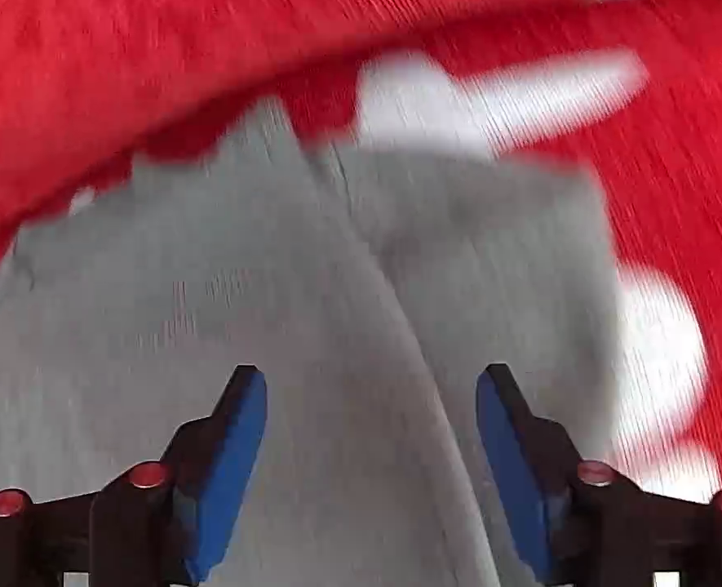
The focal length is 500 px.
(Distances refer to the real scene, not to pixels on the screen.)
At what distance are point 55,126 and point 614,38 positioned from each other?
21.1cm

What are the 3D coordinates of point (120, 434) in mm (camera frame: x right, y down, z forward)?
(-102, 62, 190)

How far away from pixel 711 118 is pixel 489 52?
0.084 metres

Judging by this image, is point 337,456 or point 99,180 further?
point 99,180

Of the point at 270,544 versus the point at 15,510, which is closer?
the point at 15,510

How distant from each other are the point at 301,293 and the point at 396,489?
0.074 metres

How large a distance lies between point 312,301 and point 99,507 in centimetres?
11.1

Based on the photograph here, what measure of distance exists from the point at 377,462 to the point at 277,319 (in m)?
0.061

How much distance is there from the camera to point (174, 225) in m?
0.205

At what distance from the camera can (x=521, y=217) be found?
0.494 ft

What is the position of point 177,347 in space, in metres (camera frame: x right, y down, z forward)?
(-0.073, 0.022, 0.189)

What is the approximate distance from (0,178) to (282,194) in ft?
0.465

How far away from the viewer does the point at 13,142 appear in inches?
6.32

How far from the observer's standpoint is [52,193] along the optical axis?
228mm

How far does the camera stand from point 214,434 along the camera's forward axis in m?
0.096

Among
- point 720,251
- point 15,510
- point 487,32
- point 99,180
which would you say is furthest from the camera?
point 99,180

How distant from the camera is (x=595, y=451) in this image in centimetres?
13.1

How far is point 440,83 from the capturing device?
0.554 ft

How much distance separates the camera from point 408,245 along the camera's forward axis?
165 mm

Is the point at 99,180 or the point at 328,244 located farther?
the point at 99,180

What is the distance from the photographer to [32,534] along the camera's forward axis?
0.066m

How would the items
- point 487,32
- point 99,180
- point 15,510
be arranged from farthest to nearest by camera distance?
point 99,180
point 487,32
point 15,510

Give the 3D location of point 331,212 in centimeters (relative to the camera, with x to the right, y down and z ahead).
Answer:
(-1.1, -2.9, 17.7)
